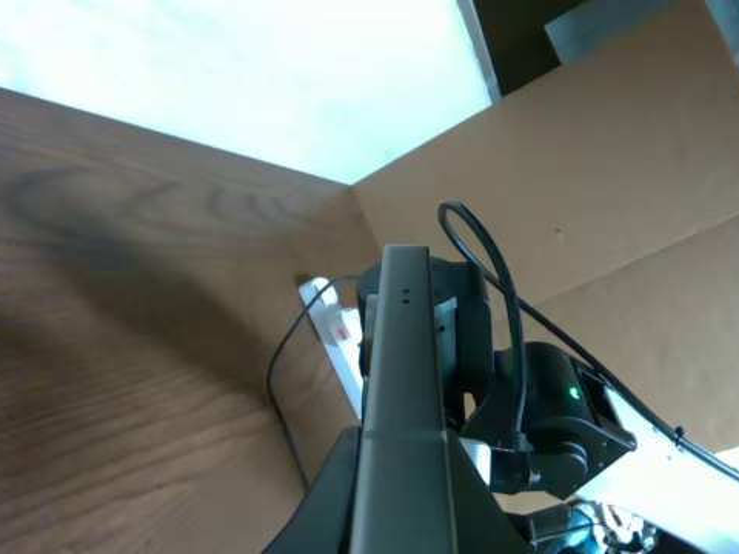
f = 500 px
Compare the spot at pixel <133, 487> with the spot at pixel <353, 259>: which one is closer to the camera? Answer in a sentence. In the depth comparison of the spot at pixel <133, 487> and the spot at pixel <353, 259>, the closer one is the spot at pixel <133, 487>.
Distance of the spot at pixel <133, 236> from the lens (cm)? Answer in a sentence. From the lens, the spot at pixel <133, 236> is about 48 cm away.
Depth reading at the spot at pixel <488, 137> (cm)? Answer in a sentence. The camera's distance to the spot at pixel <488, 137> comes out to 102 cm.
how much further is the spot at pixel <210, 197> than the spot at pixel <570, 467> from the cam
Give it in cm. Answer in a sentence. Relative to the spot at pixel <570, 467>, the spot at pixel <210, 197> is further back by 37 cm.
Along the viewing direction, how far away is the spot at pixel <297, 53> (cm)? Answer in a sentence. The spot at pixel <297, 53> sits 56 cm from the camera.
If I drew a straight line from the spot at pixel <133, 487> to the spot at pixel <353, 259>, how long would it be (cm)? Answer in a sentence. The estimated distance from the spot at pixel <353, 259> to the spot at pixel <133, 487> is 65 cm.
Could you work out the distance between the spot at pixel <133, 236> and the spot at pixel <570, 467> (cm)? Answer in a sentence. As the crow flies, the spot at pixel <133, 236> to the spot at pixel <570, 467> is 42 cm.
